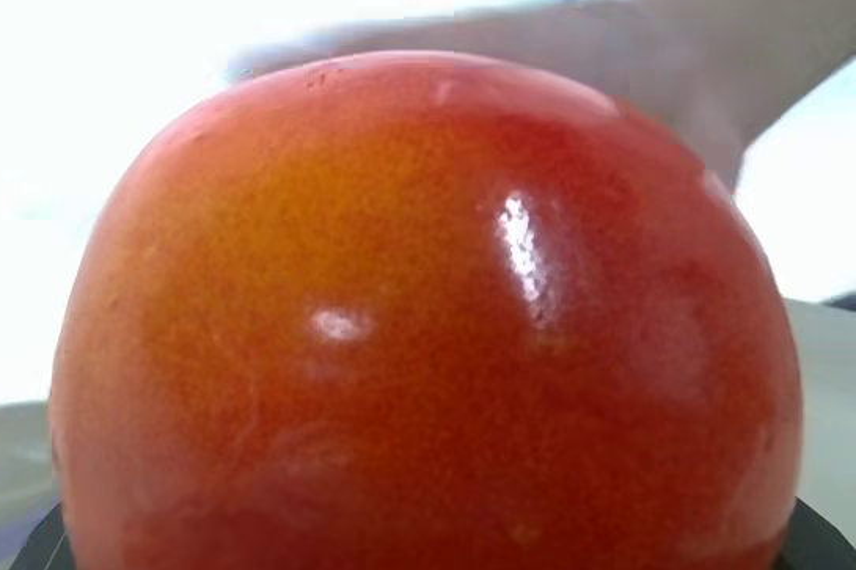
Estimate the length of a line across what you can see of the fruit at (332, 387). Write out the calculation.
Physical span ~ 7.3 cm
Edge pixels: (52, 387), (800, 387)
Span in pixels = 800 - 52 = 748 px
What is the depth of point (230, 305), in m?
0.052
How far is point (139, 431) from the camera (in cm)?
5.4
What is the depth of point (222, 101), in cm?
6.1
